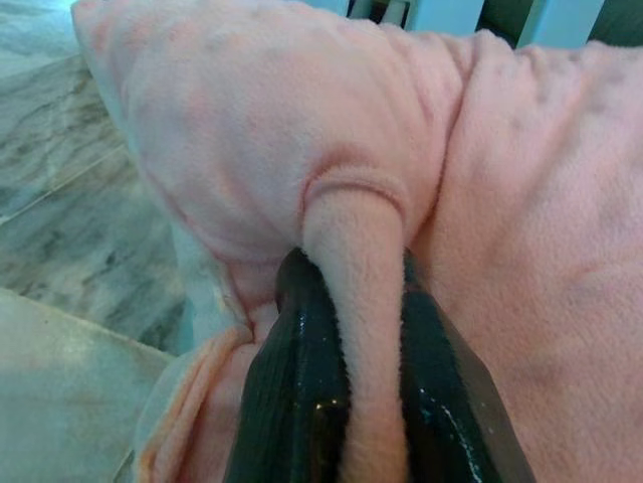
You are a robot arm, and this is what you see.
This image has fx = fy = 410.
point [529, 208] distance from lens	95 mm.
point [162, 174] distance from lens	101 mm.
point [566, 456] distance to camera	68 mm.
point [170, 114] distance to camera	96 mm.
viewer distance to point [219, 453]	82 mm.
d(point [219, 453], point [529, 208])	87 mm.
